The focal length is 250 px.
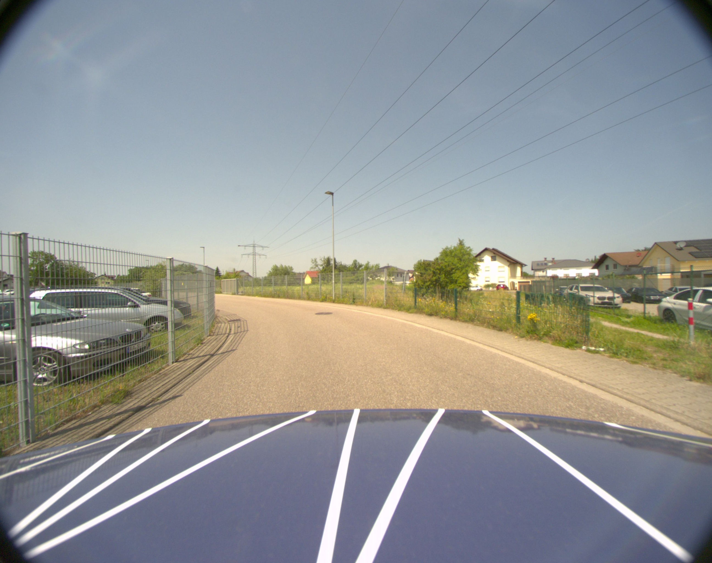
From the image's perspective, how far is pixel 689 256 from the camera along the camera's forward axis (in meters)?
31.1

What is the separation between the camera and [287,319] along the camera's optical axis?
444 inches

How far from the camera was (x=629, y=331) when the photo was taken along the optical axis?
9.03m

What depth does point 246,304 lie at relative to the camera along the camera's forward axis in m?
19.1

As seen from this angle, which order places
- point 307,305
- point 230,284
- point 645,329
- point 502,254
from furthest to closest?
point 502,254 → point 230,284 → point 307,305 → point 645,329

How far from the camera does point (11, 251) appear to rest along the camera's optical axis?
2.40m

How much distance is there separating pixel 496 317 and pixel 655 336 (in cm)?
479

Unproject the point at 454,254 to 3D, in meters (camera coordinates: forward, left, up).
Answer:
(36.44, -14.11, 4.32)

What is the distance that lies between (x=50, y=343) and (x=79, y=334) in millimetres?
348

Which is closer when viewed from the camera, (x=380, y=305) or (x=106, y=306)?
(x=106, y=306)

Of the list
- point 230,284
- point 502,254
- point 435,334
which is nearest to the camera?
point 435,334

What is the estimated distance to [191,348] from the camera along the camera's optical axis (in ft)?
20.4

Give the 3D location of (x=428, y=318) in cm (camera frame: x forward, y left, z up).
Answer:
(991, -283, -134)

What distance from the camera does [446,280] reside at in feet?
67.9

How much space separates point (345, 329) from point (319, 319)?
2.68 m

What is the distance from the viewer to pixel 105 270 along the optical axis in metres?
3.48

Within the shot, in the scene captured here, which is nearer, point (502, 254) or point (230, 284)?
point (230, 284)

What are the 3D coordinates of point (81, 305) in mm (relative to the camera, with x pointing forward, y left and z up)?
(3071, 3389, -253)

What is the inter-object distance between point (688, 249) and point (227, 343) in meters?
53.3

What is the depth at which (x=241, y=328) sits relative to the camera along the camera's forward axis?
9571mm

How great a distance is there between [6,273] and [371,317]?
9900 mm

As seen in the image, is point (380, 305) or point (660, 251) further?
point (660, 251)

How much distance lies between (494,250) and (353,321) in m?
68.9
